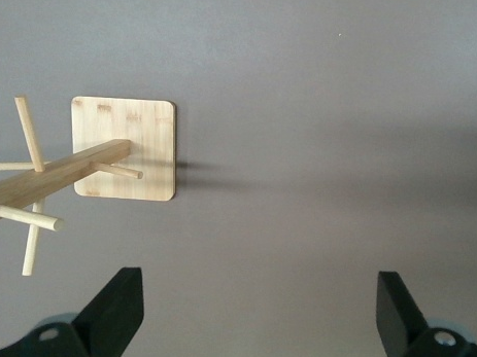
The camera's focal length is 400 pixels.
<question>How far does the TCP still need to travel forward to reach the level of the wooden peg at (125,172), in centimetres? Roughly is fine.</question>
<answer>about 31 cm</answer>
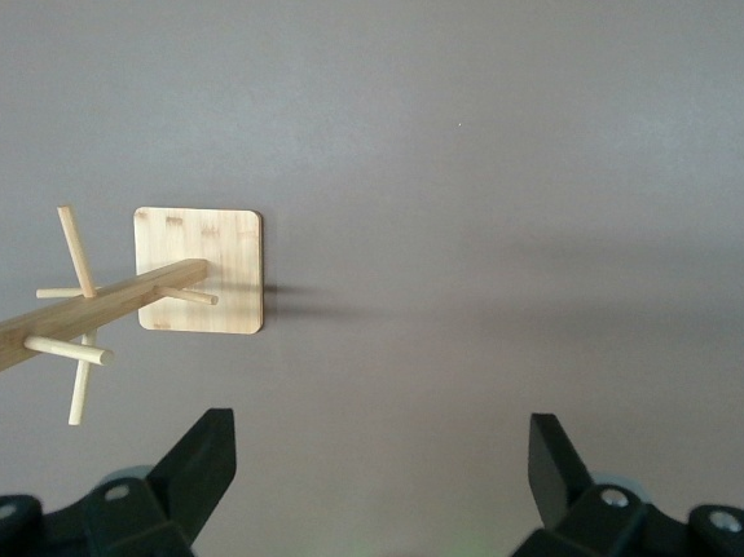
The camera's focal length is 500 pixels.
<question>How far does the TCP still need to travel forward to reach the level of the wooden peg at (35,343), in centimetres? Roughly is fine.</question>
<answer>about 17 cm</answer>
